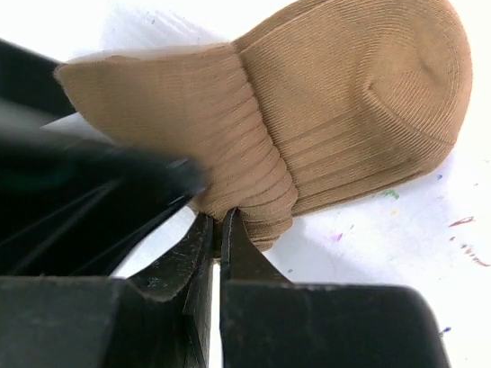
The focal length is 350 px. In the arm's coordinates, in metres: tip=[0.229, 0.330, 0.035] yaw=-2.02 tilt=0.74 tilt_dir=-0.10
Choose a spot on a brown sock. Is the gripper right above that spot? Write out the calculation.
Brown sock: at (337, 103)
Going straight down, the gripper lands at: (240, 201)
Error right in the image ≈ 0.045 m
Error up in the image ≈ 0.047 m
Image right, in the arm's axes = (cos(yaw), sin(yaw)) = (cos(-2.02), sin(-2.02)) = (-0.434, -0.901)
Image up, in the arm's axes = (-sin(yaw), cos(yaw)) = (0.901, -0.434)
Move = error right * image right + error up * image up = 0.045 * (-0.434, -0.901) + 0.047 * (0.901, -0.434) = (0.023, -0.061) m
Target = tip + move = (0.229, 0.330) + (0.023, -0.061) = (0.252, 0.269) m
Distance to move = sqrt(0.023^2 + (-0.061)^2) = 0.065 m
Lined up (within 0.02 m)? 0.065 >= 0.02, so no
